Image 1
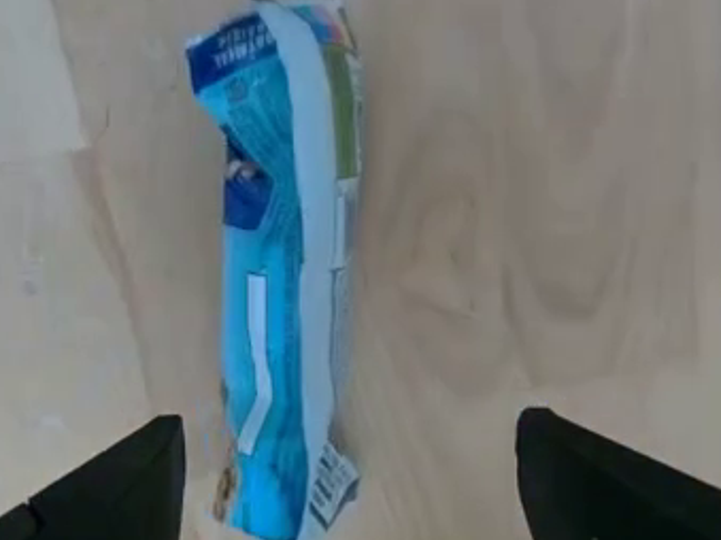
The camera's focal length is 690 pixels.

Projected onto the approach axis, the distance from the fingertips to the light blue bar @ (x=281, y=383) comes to 45 millimetres.
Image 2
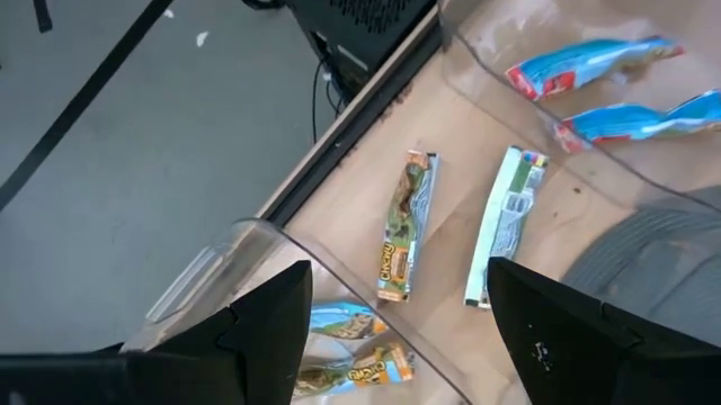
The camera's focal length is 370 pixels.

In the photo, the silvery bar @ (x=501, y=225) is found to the right of the gripper.
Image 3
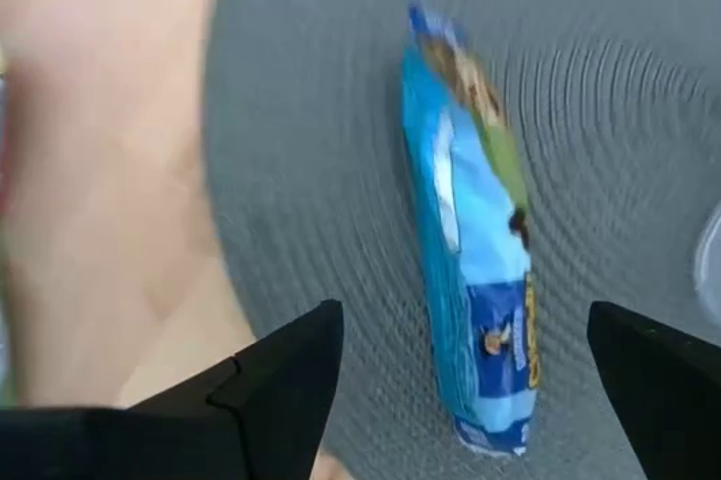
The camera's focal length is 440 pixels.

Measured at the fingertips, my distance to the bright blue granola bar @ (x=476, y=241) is 21 millimetres.
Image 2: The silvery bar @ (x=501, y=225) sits 316 millimetres from the camera.
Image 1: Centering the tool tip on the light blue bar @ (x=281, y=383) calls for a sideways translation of 10 millimetres to the left.
